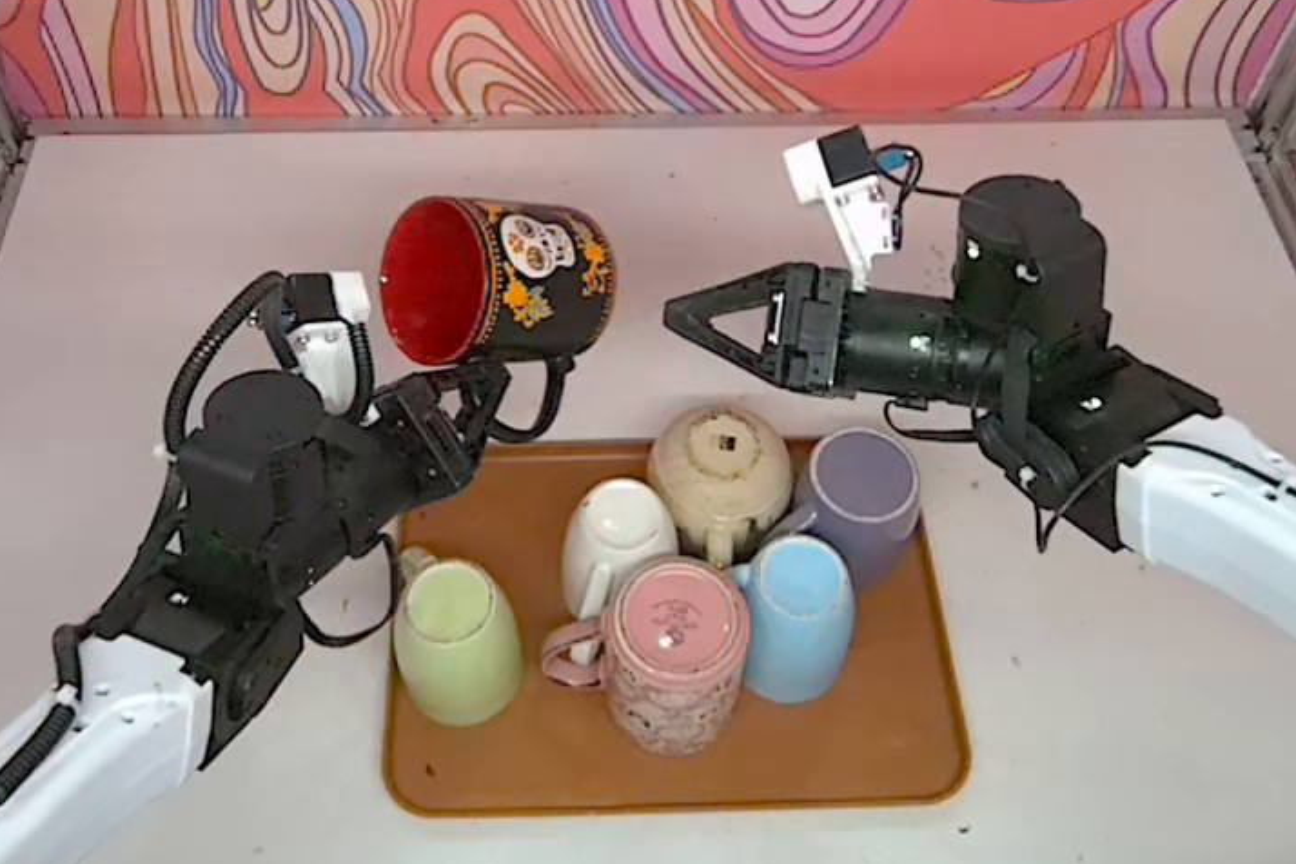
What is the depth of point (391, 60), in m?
1.222
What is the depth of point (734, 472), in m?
0.897
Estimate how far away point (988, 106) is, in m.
1.270
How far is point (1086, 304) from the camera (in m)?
0.634
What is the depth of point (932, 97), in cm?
126.8
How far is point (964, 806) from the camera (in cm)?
85.4
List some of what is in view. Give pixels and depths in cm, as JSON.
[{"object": "white cream mug", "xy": [607, 530], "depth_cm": 85.3}, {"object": "pink floral mug", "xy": [670, 636], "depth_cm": 79.8}]
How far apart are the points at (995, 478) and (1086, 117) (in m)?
0.448
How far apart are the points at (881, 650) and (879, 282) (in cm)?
32.4
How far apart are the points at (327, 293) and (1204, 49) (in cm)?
88.6
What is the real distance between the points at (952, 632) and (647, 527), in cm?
23.7
